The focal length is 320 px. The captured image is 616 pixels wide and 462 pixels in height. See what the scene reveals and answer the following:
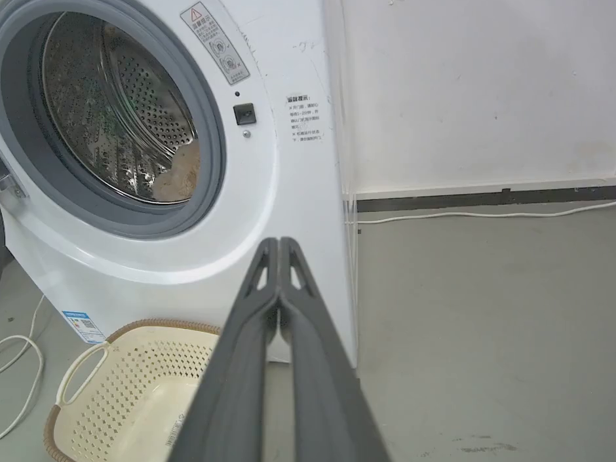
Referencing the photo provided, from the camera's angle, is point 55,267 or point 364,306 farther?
point 364,306

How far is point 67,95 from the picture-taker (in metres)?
0.460

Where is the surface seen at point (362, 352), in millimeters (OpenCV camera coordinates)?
(103, 233, 634)

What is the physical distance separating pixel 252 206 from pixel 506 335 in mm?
534

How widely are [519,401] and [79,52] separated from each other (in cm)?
87.1

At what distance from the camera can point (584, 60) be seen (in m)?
0.718

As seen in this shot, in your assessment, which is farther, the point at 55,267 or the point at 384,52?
the point at 384,52

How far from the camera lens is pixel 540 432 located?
0.495 metres

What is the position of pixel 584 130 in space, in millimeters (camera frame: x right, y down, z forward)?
(645, -237, 801)

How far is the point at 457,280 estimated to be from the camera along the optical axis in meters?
0.751

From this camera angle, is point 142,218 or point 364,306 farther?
point 364,306

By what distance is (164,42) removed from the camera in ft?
1.012

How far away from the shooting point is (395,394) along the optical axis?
1.846 ft

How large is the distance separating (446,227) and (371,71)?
44.7 cm

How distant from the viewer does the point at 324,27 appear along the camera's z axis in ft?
0.909

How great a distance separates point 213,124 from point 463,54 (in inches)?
25.50

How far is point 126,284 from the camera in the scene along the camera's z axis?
0.524 meters

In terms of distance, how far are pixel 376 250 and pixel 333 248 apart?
475 millimetres

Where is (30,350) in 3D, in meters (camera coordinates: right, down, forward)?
(-0.701, 0.304, 0.722)

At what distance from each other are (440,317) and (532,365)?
0.530 feet

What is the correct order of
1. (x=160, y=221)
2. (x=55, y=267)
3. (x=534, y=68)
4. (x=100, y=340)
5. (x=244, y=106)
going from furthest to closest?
(x=534, y=68) → (x=100, y=340) → (x=55, y=267) → (x=160, y=221) → (x=244, y=106)

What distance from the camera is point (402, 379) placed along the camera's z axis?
584 millimetres

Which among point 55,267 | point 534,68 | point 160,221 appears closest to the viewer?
point 160,221
